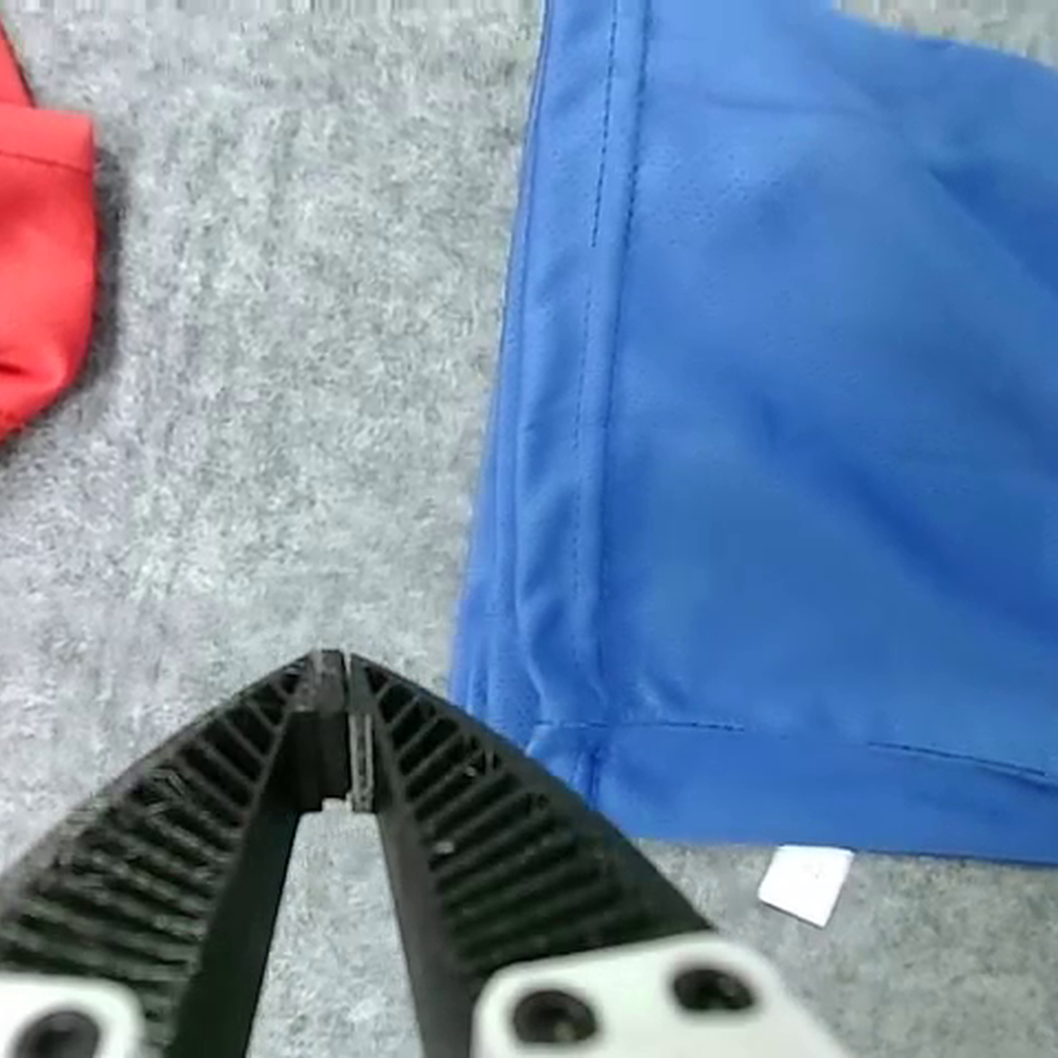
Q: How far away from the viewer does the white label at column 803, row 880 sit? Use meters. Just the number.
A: 0.205
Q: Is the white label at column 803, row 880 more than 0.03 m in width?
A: No
